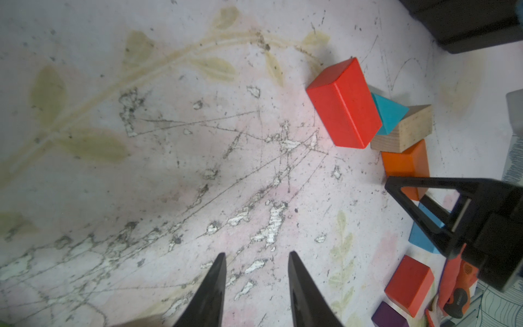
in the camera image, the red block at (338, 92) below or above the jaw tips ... Above
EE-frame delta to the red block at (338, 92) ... Right by 56 mm, up by 69 mm and forward by 72 mm
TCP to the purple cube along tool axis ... 68 mm
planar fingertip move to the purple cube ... Right by 172 mm and down by 193 mm
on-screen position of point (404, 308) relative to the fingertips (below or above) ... Below
